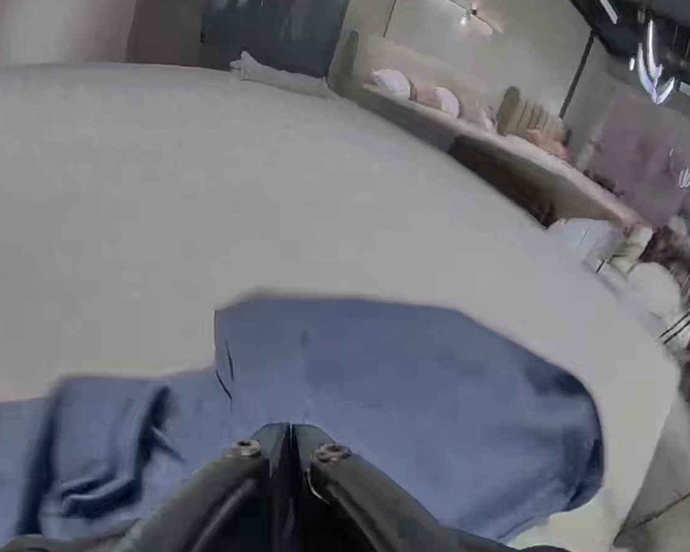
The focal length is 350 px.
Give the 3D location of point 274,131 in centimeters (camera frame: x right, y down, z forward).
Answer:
(-11.4, -24.7, 55.7)

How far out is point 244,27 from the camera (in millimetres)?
2214

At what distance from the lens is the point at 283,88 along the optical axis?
1.007m

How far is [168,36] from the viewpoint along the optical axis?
1.361 m

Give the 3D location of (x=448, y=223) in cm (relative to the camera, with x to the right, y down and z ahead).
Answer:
(14.3, -7.2, 46.9)

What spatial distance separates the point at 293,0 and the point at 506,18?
254.8 centimetres

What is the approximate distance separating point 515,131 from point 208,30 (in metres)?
3.840

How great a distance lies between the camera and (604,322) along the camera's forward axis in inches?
16.83

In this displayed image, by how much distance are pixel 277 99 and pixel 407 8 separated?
2835 mm

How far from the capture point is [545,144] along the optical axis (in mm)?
4156

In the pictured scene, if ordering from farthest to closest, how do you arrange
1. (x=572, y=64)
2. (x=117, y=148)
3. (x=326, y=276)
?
(x=572, y=64)
(x=117, y=148)
(x=326, y=276)

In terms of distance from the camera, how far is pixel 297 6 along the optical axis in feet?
7.460

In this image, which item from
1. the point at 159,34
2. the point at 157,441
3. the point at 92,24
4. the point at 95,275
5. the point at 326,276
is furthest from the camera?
the point at 92,24

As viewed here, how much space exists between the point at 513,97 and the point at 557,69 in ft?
3.740

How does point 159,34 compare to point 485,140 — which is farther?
point 485,140

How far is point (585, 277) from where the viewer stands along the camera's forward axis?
54.8 centimetres

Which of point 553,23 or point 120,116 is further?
point 553,23

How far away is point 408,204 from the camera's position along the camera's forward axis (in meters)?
0.470

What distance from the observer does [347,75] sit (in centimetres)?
271.6

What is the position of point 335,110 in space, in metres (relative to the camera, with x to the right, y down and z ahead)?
(-0.018, -0.464, 0.921)

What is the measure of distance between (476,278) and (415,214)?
0.414 ft

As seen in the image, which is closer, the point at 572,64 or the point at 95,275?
the point at 95,275

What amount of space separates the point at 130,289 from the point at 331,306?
0.428ft
